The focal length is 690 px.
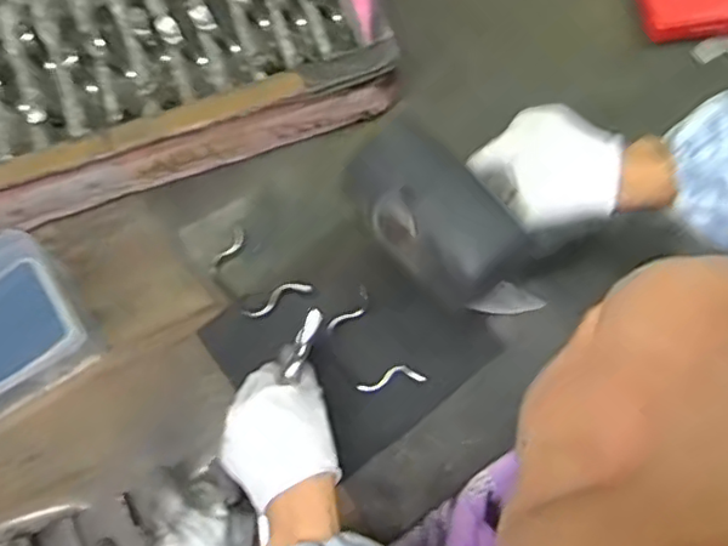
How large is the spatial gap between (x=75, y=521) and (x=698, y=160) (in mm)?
528

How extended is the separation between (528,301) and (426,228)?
0.24 m

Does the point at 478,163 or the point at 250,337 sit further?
the point at 250,337

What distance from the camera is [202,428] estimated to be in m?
0.57

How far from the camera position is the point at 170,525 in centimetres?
50.5

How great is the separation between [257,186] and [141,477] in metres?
0.27

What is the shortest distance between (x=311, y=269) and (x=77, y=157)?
0.714ft

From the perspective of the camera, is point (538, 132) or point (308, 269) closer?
point (538, 132)

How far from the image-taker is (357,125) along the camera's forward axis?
650 mm

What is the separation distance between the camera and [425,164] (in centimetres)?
40.3

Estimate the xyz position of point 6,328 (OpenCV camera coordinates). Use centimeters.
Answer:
(-34.0, 5.3, 65.3)

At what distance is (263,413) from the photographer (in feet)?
1.57

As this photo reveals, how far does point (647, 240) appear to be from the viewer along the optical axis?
0.63 metres

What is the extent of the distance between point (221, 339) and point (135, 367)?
81 millimetres

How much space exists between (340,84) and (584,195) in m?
0.23

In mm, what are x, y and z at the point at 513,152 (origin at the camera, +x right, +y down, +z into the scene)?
(103, -83, 472)

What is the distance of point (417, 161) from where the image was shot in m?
0.40

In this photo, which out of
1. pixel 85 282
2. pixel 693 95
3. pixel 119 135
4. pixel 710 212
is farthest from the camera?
pixel 693 95

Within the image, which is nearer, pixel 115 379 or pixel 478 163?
pixel 478 163

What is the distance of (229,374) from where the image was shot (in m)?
0.59

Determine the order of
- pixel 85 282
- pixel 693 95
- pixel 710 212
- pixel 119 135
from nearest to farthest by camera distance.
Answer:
pixel 710 212 → pixel 119 135 → pixel 85 282 → pixel 693 95

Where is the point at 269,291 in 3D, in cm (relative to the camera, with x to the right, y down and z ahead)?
(-8.4, 1.7, 60.9)

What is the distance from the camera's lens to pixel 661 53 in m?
0.70
